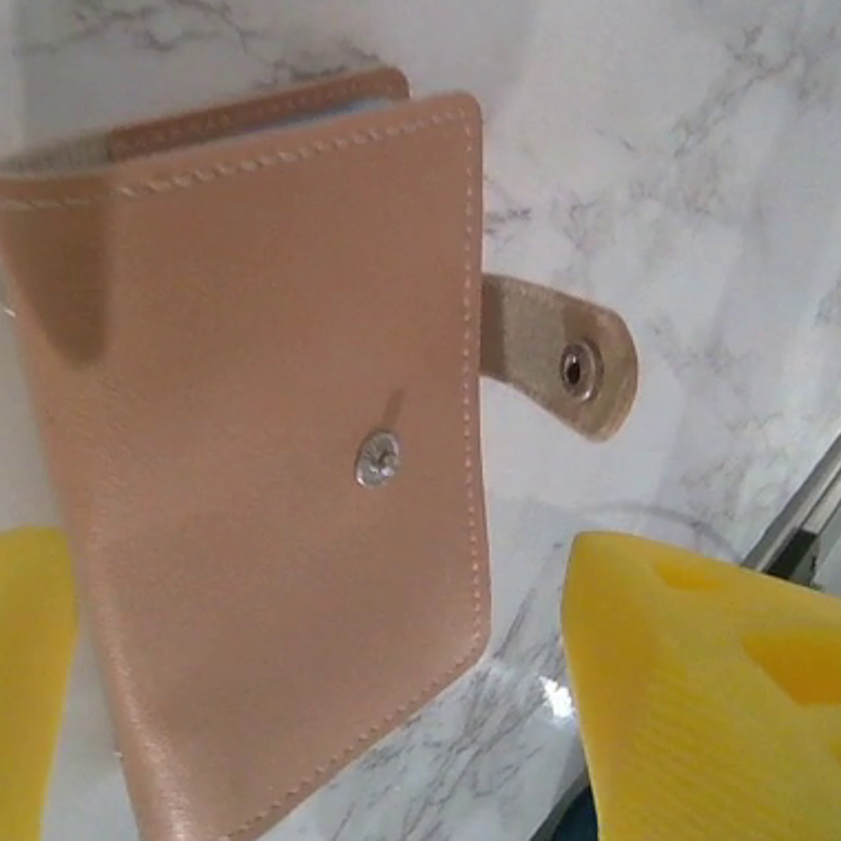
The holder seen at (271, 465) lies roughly 2.5 centimetres from the fingertips.
